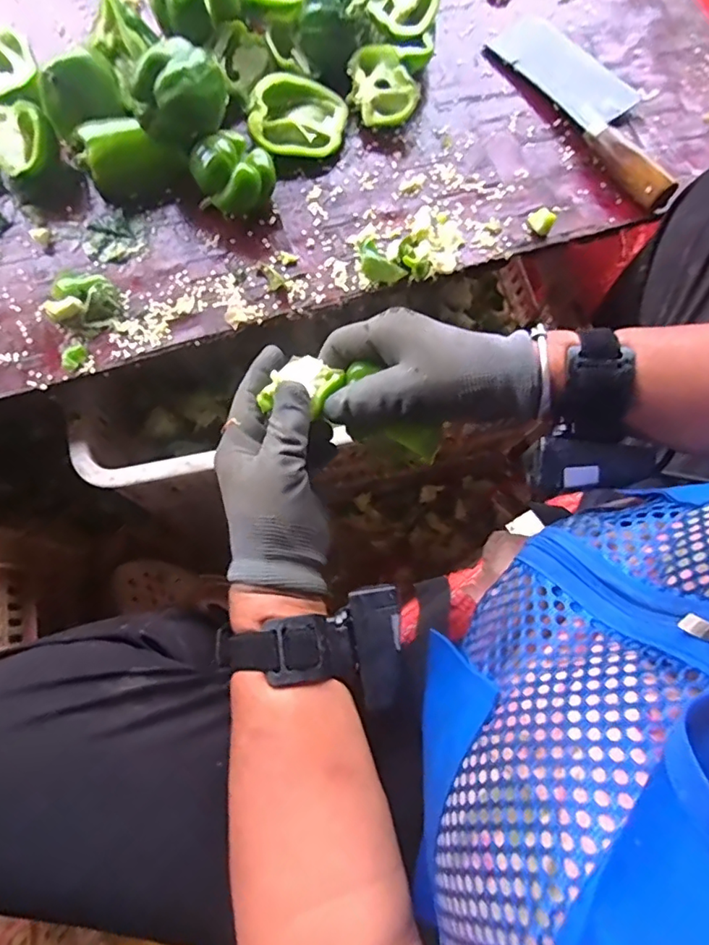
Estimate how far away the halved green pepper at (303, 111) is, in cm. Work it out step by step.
Edge pixels: (247, 116), (348, 116)
Physical size ≈ 9.4 cm
Size in the image = 348 - 247 = 101 px
Focal length ≈ 540 px
Distance = focal length * physical size / size in the image = 540 * 9.4 / 101 = 50.3 cm
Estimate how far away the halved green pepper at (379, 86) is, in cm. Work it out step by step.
Edge pixels: (385, 44), (385, 128)
Physical size ≈ 8.0 cm
Size in the image = 128 - 44 = 84 px
Distance = focal length * physical size / size in the image = 540 * 8.0 / 84 = 51.4 cm
